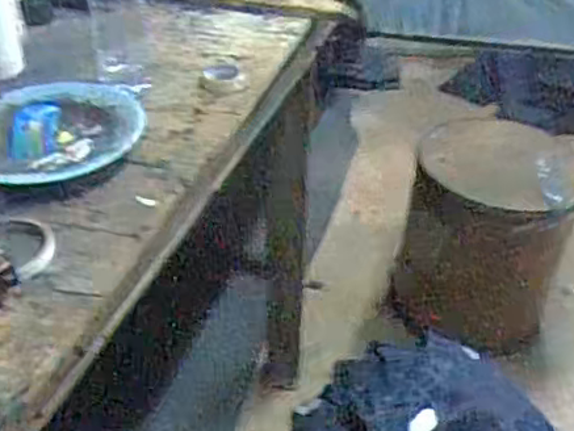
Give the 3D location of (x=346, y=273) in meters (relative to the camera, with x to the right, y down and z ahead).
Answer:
(0.153, 0.152, 2.019)

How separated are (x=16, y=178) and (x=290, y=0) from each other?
0.522 m

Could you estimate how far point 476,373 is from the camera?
112.8 centimetres

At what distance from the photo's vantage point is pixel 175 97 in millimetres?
919

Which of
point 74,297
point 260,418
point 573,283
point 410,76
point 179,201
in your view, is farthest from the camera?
point 410,76

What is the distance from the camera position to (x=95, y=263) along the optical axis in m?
0.653

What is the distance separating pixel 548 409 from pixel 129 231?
4.153ft

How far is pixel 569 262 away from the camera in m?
1.835

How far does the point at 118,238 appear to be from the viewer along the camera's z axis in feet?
2.223

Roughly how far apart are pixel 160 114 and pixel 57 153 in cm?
13.6

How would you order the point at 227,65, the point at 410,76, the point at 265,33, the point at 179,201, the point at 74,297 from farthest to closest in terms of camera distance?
the point at 410,76 → the point at 265,33 → the point at 227,65 → the point at 179,201 → the point at 74,297

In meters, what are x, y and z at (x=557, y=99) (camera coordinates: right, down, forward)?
(0.885, -0.381, 2.565)

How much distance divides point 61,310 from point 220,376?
1.007 m

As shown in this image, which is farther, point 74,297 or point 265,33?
point 265,33

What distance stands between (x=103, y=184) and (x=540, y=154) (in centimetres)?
116.4

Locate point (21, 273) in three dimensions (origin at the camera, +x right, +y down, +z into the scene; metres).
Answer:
(-0.216, 0.048, 0.622)

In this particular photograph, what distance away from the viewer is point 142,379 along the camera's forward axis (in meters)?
1.453

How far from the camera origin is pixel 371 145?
1.973 metres

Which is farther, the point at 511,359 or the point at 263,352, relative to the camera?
the point at 511,359

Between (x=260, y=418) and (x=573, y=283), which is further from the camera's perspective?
(x=573, y=283)

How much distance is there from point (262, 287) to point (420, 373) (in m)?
0.599

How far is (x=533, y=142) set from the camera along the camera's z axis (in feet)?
5.454

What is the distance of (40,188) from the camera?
0.726 meters
